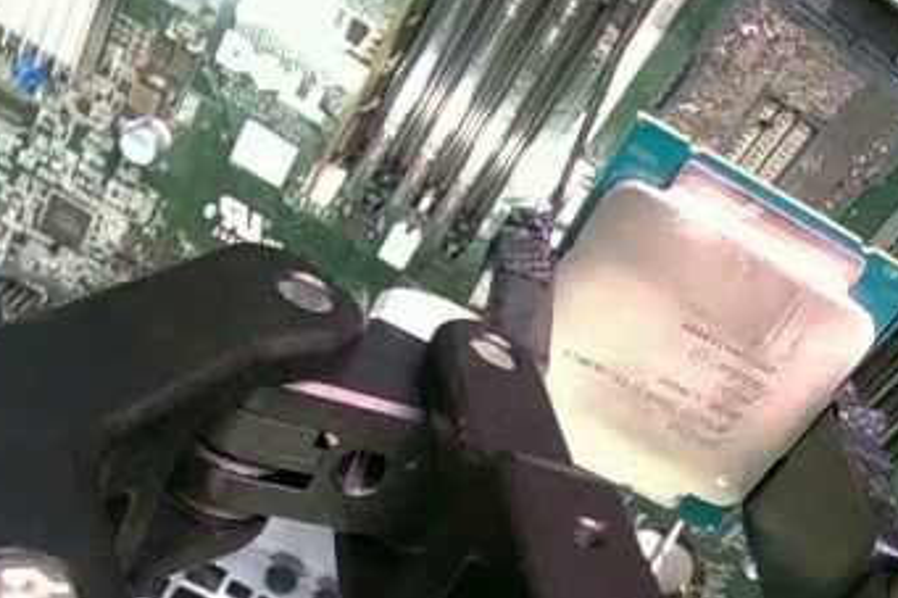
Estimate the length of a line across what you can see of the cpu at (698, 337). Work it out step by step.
Physical size ≈ 4.3 cm
Opposite edges: (562, 259), (822, 409)
Size in the image = sqrt((822 - 562)^2 + (409 - 259)^2) = 300 px
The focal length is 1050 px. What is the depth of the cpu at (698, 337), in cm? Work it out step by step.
Depth = focal length * physical size / size in the image = 1050 * 4.3 / 300 = 15.1 cm
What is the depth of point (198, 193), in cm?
25.2
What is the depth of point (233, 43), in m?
0.231
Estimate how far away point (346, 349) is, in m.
0.105
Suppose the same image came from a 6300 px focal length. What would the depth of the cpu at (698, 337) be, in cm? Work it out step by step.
Depth = focal length * physical size / size in the image = 6300 * 4.3 / 300 = 90.3 cm
